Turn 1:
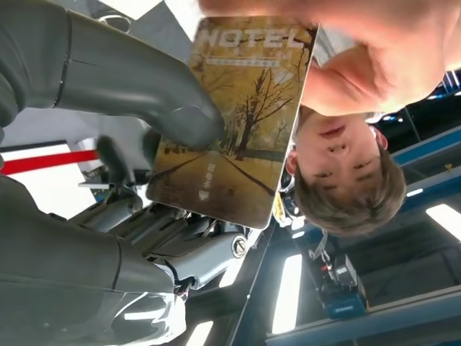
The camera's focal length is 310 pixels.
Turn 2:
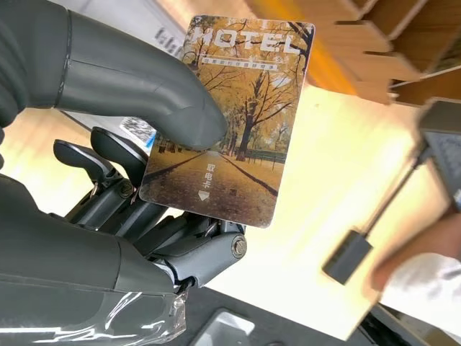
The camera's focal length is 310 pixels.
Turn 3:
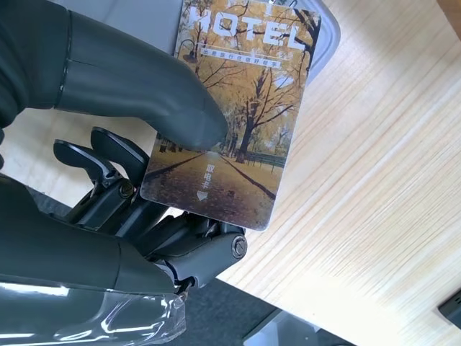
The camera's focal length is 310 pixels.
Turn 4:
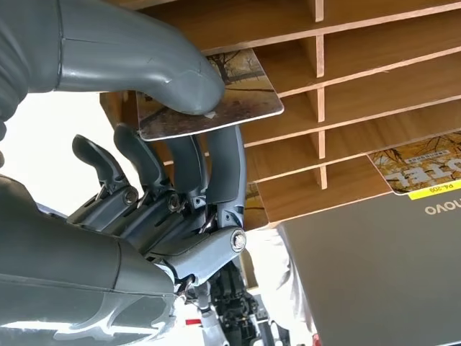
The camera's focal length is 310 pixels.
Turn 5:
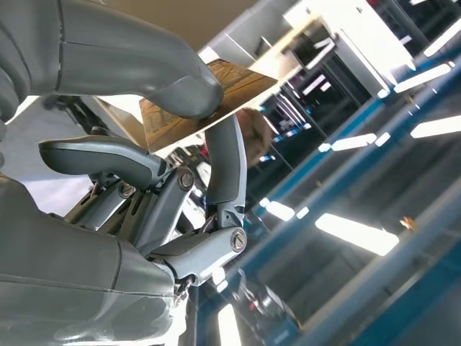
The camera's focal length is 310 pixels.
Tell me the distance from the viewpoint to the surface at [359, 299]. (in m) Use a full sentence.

The camera depth at the surface at [359, 299] is 2.27 meters.

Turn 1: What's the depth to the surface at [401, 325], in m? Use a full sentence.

From the lens, the surface at [401, 325] is about 2.08 meters away.

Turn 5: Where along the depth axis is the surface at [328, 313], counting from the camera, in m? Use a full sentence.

In camera coordinates, the surface at [328, 313] has a depth of 2.26 meters.

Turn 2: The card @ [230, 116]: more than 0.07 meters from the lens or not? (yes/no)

Yes.

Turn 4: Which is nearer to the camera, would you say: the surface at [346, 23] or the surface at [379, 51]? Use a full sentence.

Between the surface at [346, 23] and the surface at [379, 51], the lens is nearest to the surface at [346, 23].

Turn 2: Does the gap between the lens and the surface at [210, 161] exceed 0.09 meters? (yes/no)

Yes.

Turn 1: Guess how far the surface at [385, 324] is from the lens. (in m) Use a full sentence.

The z-distance from the camera to the surface at [385, 324] is 2.11 meters.

